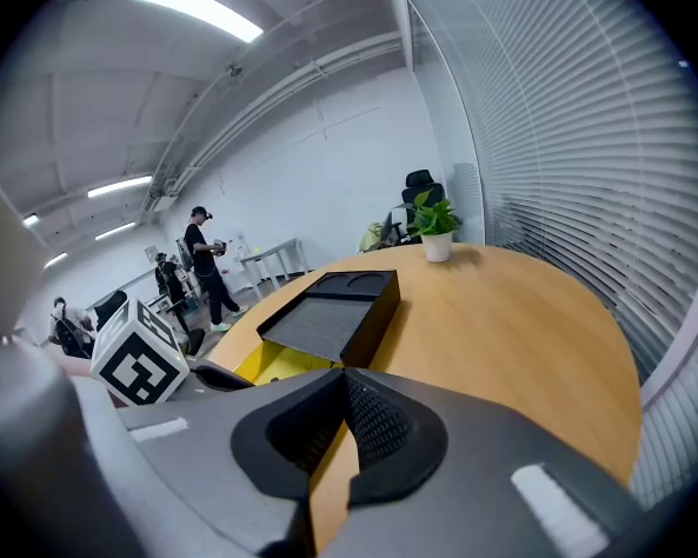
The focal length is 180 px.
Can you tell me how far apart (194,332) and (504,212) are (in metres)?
2.259

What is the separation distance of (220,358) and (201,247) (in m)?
2.087

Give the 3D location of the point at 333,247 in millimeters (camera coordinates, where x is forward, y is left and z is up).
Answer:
(2890, 251, 514)

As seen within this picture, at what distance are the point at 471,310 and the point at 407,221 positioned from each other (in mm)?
2087

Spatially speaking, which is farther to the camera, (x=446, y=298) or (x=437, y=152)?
(x=437, y=152)

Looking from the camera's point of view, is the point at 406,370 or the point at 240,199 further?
the point at 240,199

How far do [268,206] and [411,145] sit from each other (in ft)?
8.151

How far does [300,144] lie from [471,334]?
3.058 metres

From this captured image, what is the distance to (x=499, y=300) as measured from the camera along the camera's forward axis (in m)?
0.314

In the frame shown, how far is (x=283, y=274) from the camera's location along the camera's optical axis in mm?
3502

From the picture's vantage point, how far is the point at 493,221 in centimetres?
81.3

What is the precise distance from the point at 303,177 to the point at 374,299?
2.804 meters

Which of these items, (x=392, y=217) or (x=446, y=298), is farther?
(x=392, y=217)

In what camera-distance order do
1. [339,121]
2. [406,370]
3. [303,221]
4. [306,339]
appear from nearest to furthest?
1. [406,370]
2. [306,339]
3. [339,121]
4. [303,221]

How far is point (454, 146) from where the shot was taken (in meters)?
1.096

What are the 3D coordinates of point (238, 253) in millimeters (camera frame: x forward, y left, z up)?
(3345, 2318, 527)

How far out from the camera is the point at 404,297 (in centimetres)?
43.2

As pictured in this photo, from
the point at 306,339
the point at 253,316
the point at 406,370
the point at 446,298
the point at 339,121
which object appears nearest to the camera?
the point at 406,370

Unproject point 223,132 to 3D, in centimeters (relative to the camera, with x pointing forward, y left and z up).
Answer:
(187.7, 191.0, 223.6)

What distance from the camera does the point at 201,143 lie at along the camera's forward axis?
2440 millimetres

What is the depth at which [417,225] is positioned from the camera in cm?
56.7

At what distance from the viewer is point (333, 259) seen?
117.89 inches

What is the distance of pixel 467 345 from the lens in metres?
0.252
